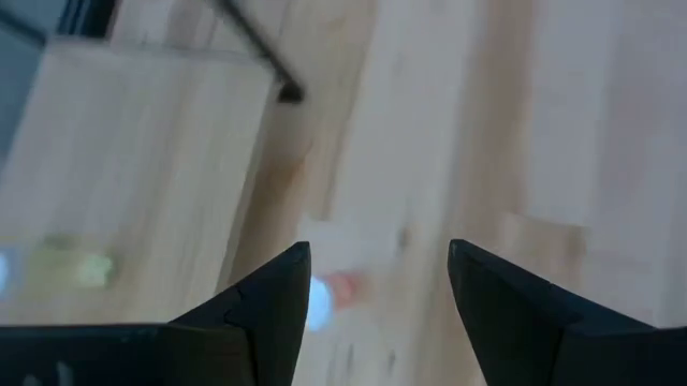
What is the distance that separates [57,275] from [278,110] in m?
0.19

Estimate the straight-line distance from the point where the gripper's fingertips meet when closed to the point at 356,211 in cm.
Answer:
13.1

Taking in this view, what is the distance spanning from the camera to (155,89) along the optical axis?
0.24 metres

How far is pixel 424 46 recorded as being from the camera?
248 millimetres

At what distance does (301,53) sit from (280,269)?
22.9 cm

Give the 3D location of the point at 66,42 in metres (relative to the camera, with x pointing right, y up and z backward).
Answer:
(-0.220, 0.121, -0.269)

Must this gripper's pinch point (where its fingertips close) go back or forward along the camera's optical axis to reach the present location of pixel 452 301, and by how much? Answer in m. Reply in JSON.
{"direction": "forward", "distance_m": 0.106}

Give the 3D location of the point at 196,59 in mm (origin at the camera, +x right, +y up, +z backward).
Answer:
(-102, 94, -236)

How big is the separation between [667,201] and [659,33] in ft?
0.34

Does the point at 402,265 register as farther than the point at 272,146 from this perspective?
No

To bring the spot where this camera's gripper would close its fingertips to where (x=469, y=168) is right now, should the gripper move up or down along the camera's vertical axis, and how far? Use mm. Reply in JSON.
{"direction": "up", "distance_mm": 37}

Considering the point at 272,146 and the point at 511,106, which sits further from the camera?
the point at 272,146

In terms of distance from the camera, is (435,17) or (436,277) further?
(435,17)

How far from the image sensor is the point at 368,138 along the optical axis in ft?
0.81

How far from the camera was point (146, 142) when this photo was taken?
0.768 feet

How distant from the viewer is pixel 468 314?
0.09 metres

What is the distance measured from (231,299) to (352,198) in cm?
17.8

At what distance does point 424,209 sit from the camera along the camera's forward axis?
22.9 cm

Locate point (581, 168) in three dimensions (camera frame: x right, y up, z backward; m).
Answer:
(0.143, 0.017, -0.211)

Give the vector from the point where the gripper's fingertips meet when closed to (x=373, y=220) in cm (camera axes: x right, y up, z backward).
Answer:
(0.8, 0.3, -12.7)

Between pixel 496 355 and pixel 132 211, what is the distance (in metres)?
0.23

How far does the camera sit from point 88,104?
0.25 m

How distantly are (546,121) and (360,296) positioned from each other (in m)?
0.17

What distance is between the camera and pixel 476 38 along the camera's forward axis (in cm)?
23.9

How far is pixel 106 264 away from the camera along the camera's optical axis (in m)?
0.23
